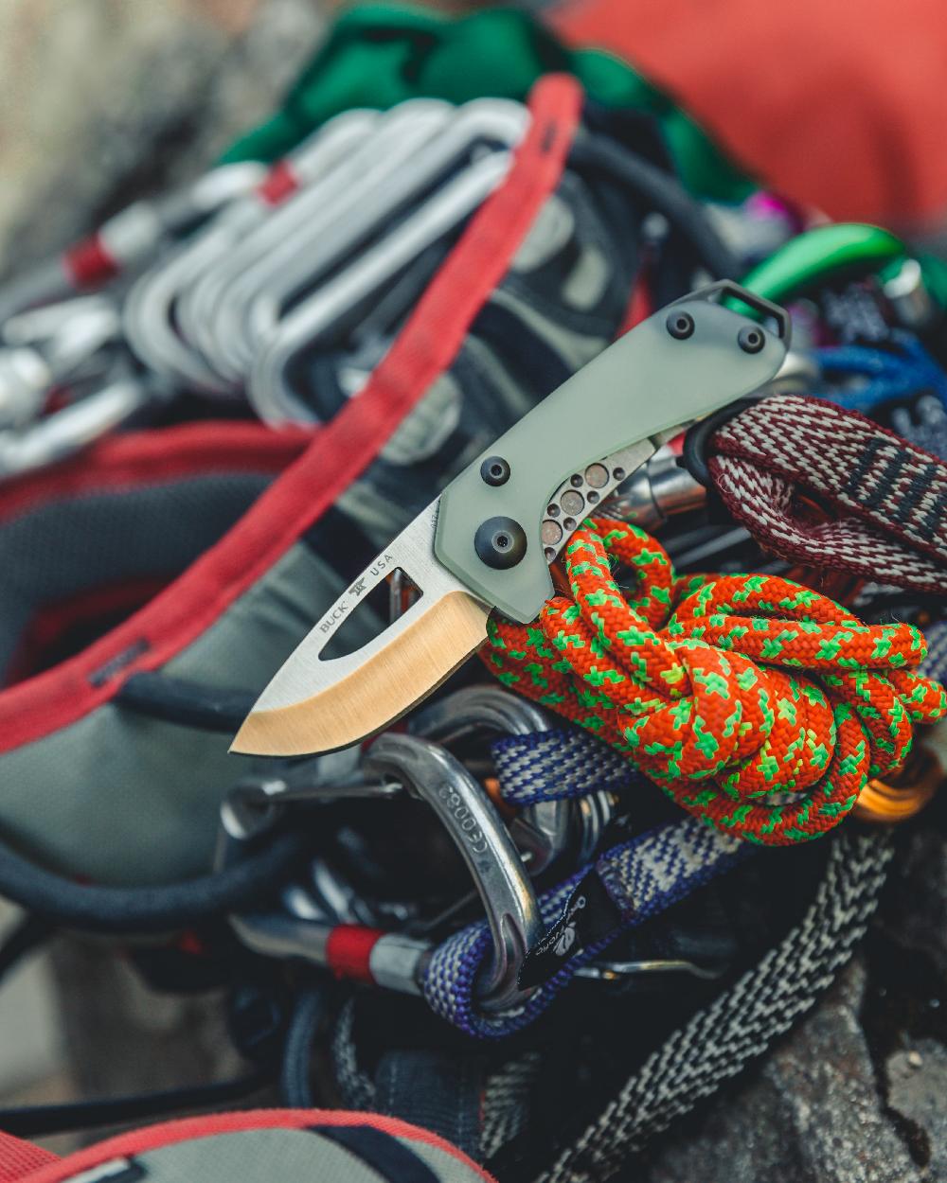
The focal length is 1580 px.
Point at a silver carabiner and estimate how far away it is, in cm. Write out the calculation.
Position in the image: (474, 852)
Edges: (416, 736), (522, 998)
Apparent size = √((522 − 416)² + (998 − 736)²) = 283 px
Actual size ≈ 5.2 cm
Distance from the camera = focal length × actual size ÷ apparent size = 1580 × 5.2 ÷ 283 = 29.0 cm
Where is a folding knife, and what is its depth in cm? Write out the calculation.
Position in the image: (515, 517)
Edges: (250, 753), (752, 294)
Apparent size = √((752 − 250)² + (753 − 294)²) = 680 px
Actual size ≈ 12.2 cm
Distance from the camera = focal length × actual size ÷ apparent size = 1580 × 12.2 ÷ 680 = 28.3 cm
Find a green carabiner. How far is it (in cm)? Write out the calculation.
Position in the image: (824, 259)
Edges: (743, 284), (899, 238)
Apparent size = √((899 − 743)² + (284 − 238)²) = 163 px
Actual size ≈ 3.7 cm
Distance from the camera = focal length × actual size ÷ apparent size = 1580 × 3.7 ÷ 163 = 35.9 cm
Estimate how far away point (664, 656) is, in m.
0.271
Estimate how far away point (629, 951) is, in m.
0.307
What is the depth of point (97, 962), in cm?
47.0
